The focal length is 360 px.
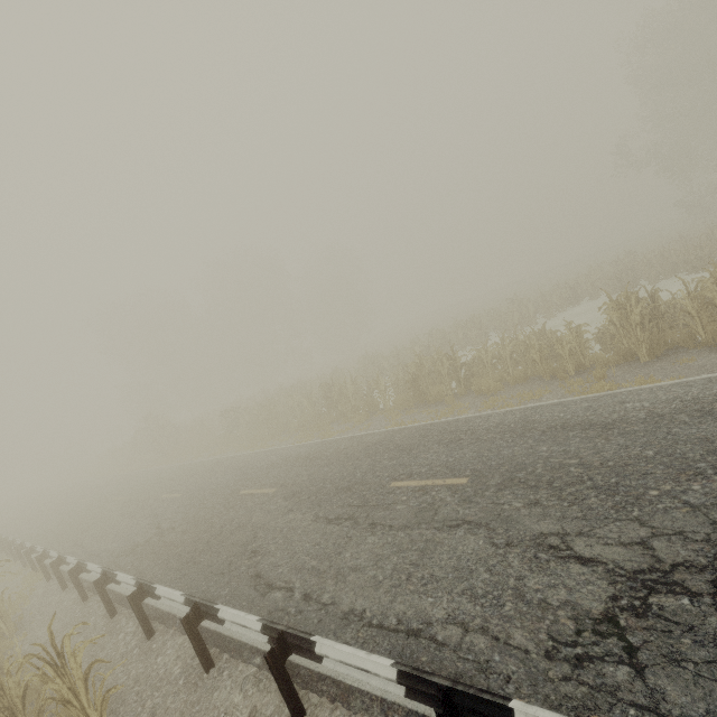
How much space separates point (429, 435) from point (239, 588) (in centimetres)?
569

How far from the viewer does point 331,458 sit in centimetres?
1105

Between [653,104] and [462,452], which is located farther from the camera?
[653,104]

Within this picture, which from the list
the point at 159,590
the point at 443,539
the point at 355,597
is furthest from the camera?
the point at 159,590

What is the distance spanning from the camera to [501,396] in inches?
436

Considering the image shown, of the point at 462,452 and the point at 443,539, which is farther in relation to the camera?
the point at 462,452

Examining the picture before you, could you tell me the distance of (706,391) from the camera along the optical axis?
657 cm

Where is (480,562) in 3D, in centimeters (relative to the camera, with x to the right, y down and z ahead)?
(160, 269, 472)

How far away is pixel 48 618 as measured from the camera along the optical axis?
8.71 m

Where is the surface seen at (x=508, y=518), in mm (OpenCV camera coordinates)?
(2210, 2359, 5297)

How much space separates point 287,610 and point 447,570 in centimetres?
252

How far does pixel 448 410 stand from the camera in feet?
38.9

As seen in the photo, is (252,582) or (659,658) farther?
(252,582)

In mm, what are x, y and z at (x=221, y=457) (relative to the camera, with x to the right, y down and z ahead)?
(-6974, 5039, 18219)

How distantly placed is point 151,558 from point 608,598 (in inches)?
394

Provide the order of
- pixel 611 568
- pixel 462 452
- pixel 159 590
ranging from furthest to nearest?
pixel 462 452 > pixel 159 590 > pixel 611 568

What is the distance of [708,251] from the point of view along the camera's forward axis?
17766mm

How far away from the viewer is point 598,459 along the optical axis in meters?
5.76

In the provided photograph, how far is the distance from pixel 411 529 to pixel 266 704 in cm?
291

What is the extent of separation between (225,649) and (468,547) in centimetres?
388
